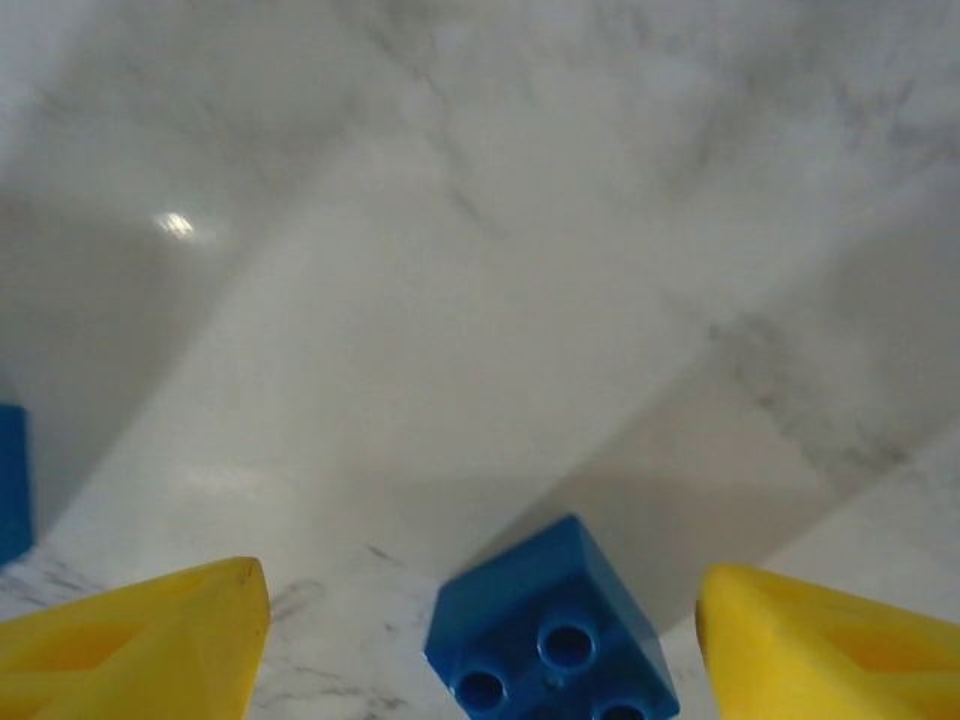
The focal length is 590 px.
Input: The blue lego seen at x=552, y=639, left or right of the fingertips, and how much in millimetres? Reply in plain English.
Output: Around 11 mm right.
